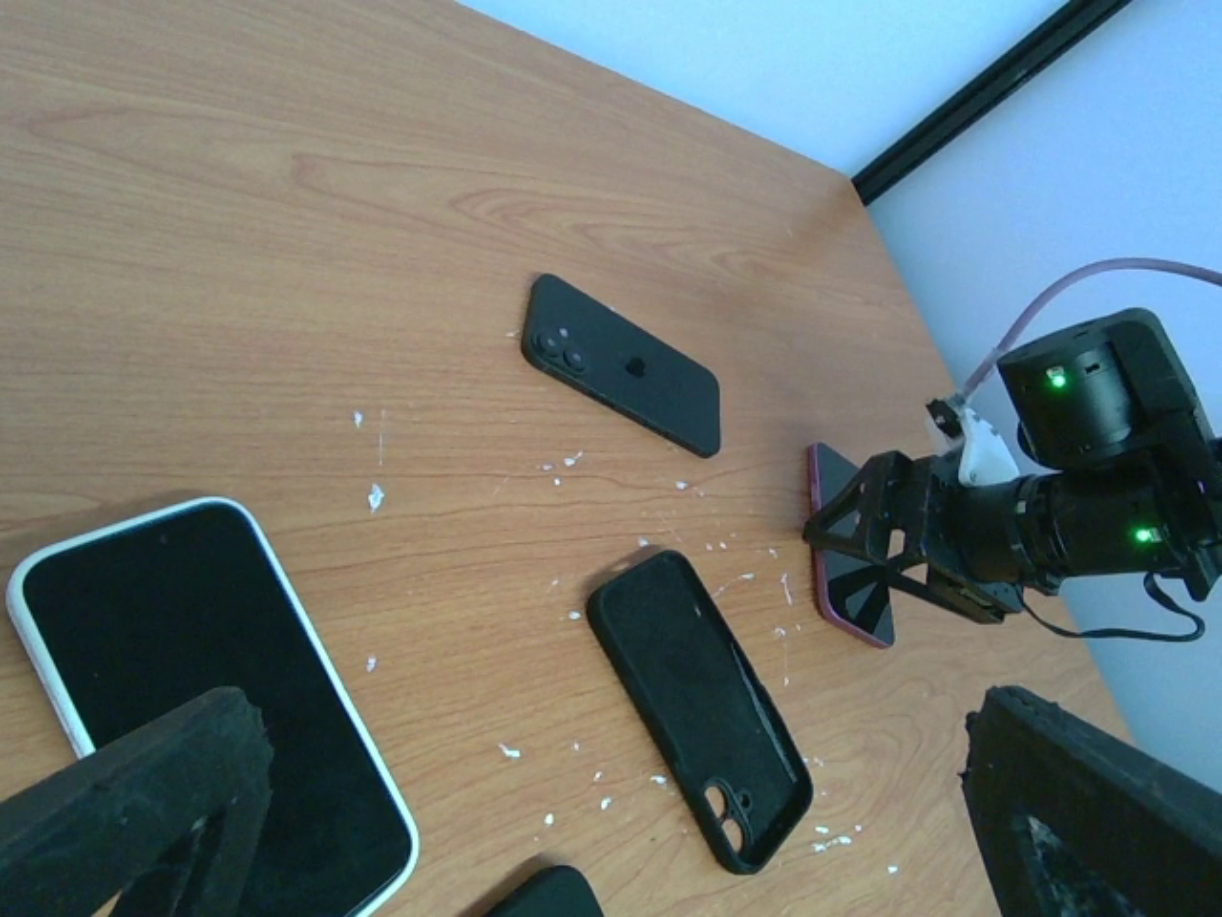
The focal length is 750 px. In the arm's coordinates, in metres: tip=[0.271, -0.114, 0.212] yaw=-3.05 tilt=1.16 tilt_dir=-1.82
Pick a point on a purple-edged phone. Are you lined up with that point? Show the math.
Purple-edged phone: at (850, 587)
Going straight down, the gripper lands at: (217, 872)
Error right in the image ≈ 0.340 m
Error up in the image ≈ 0.190 m
Image right, in the arm's axes = (cos(yaw), sin(yaw)) = (cos(-3.05), sin(-3.05)) = (-0.996, -0.091)
Image up, in the arm's axes = (-sin(yaw), cos(yaw)) = (0.091, -0.996)
Move = error right · image right + error up · image up = 0.340 · (-0.996, -0.091) + 0.190 · (0.091, -0.996) = (-0.321, -0.220) m
New position = tip + move = (0.271, -0.114) + (-0.321, -0.220) = (-0.050, -0.334) m
Length of the move = √((-0.321)² + (-0.220)²) = 0.389 m
Lined up (within 0.02 m)? 0.389 ≥ 0.02, so no
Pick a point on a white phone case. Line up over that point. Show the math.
White phone case: at (48, 677)
Going straight down, the gripper lands at: (217, 872)
Error right in the image ≈ -0.063 m
Error up in the image ≈ 0.045 m
Image right, in the arm's axes = (cos(yaw), sin(yaw)) = (cos(-3.05), sin(-3.05)) = (-0.996, -0.091)
Image up, in the arm's axes = (-sin(yaw), cos(yaw)) = (0.091, -0.996)
Move = error right · image right + error up · image up = -0.063 · (-0.996, -0.091) + 0.045 · (0.091, -0.996) = (0.067, -0.039) m
New position = tip + move = (0.271, -0.114) + (0.067, -0.039) = (0.338, -0.153) m
Length of the move = √(0.067² + (-0.039)²) = 0.078 m
Lined up already (within 0.02 m)? 0.078 ≥ 0.02, so no
